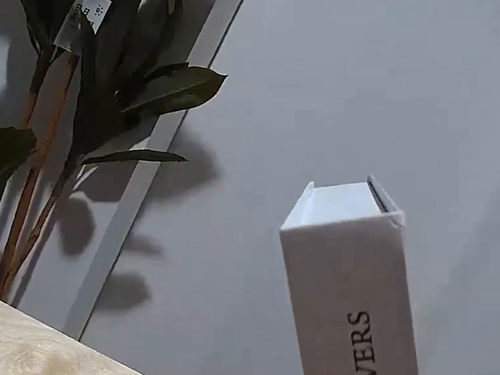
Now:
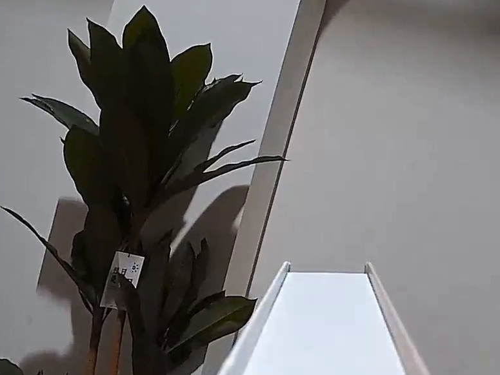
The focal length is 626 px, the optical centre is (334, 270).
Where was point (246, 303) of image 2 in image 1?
[211, 77]
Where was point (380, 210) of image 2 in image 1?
[363, 21]
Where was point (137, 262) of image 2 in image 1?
[103, 5]
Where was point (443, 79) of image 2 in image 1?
out of view
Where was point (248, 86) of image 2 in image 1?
out of view
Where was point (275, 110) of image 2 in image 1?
out of view
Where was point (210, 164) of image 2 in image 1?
out of view
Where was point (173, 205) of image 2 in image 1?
out of view
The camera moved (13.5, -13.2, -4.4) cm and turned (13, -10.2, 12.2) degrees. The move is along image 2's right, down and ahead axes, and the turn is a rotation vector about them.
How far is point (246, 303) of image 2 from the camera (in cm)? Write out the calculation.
Match in image 1: (211, 77)
Lens distortion: small
With the camera's turn undone = (211, 77) rotated by (-13, 10.2, -12.2) degrees = (305, 243)
Parallax in y = 243 - 303 = -60 px
Pixels from centre = 243 - 270 = -27 px
Depth = (focal length * move down - pixels from centre * move ahead) / parallax = (626 * (-13.2) - (-27) * (-4.4)) / (-60) = (-8263.2 - 118.8) / (-60) = -8382 / (-60) = 139.7 cm
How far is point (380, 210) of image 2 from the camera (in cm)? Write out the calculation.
Match in image 1: (363, 21)
Lens distortion: small
With the camera's turn undone = (363, 21) rotated by (-13, 10.2, -12.2) degrees = (434, 159)
Parallax in x = 434 - 380 = 54 px
Pixels from centre = 434 - 334 = 100 px
Depth = (focal length * move right - pixels from centre * move ahead) / parallax = (626 * 13.5 - 100 * (-4.4)) / 54 = (8451 - (-440)) / 54 = 8891 / 54 = 164.6 cm
